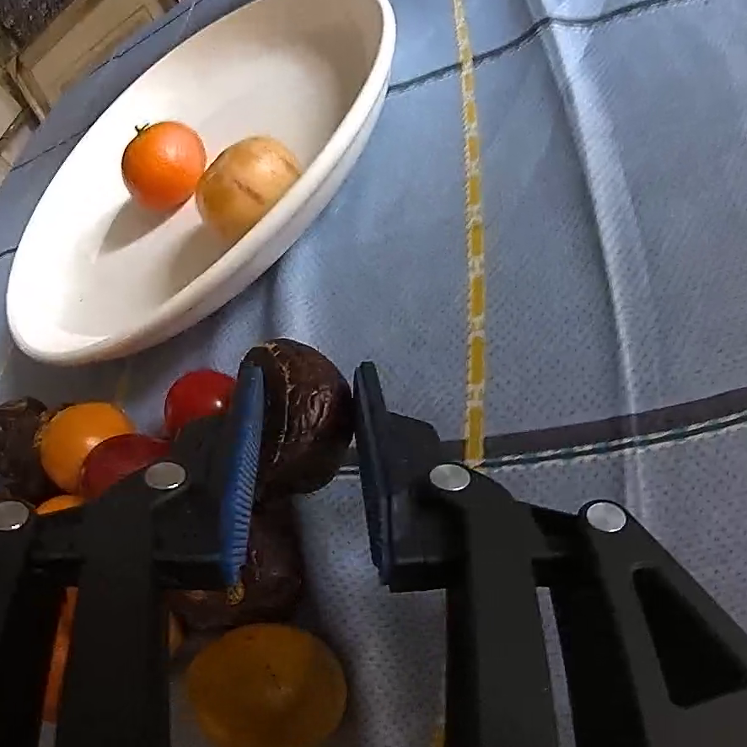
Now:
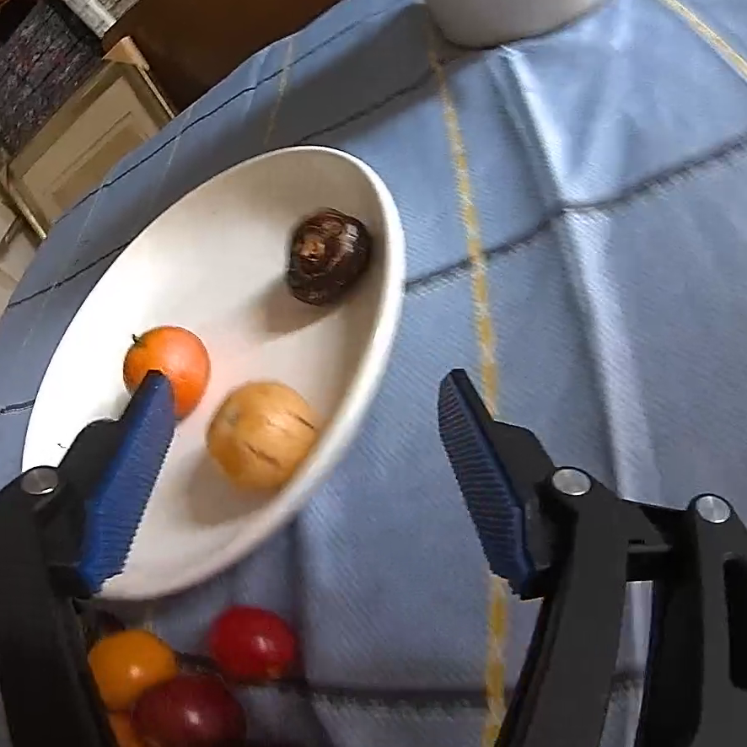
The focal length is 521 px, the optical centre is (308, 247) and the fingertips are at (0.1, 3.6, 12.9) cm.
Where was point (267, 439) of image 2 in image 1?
[254, 174]
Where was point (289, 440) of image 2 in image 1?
[274, 178]
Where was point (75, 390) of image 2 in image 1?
[71, 207]
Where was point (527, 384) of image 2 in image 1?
[508, 149]
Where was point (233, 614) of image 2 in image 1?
[193, 376]
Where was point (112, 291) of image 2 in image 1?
[115, 116]
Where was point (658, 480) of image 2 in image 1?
[639, 227]
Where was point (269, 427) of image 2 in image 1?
[257, 163]
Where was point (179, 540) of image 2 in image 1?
[156, 310]
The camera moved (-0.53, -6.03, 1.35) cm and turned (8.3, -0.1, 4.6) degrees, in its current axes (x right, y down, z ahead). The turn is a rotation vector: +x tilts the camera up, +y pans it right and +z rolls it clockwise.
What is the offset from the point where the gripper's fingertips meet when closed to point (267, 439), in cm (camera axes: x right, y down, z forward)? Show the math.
Match in image 1: (254, 174)
Lens distortion: small
With the camera's turn undone = (254, 174) rotated by (-8.3, 0.1, -4.6) degrees = (253, 254)
Disparity in y = 254 − 439 = -185 px
Pixels from centre = 254 − 247 = 7 px
Depth = (focal length × move down − pixels from centre × move ahead) ÷ disparity = (521 × (-6.03) − 7 × 1.35) ÷ (-185) = (-3141.63 − 9.45) ÷ (-185) = -3151.08 ÷ (-185) = 17.0 cm
Right of the camera ≈ -1.4 cm
Down from the camera ≈ 6.6 cm
From the fingertips = (right, down, depth) − fingertips = (-1.4, 6.6, 17.0) − (0.1, 3.6, 12.9) = (-1.5, 3.0, 4.1) cm
If I closed now, would that point be between the fingertips? no
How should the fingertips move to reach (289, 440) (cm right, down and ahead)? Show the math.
Match in image 1: (274, 178)
Lens distortion: small
With the camera's turn undone = (274, 178) rotated by (-8.3, 0.1, -4.6) degrees = (273, 257)
Disparity in y = 257 − 440 = -183 px
Pixels from centre = 257 − 247 = 10 px
Depth = (focal length × move down − pixels from centre × move ahead) ÷ disparity = (521 × (-6.03) − 10 × 1.35) ÷ (-183) = (-3141.63 − 13.5) ÷ (-183) = -3155.13 ÷ (-183) = 17.2 cm
Right of the camera ≈ -0.7 cm
Down from the camera ≈ 6.7 cm
From the fingertips = (right, down, depth) − fingertips = (-0.7, 6.7, 17.2) − (0.1, 3.6, 12.9) = (-0.8, 3.1, 4.3) cm
If I closed now, would that point be between the fingertips? no
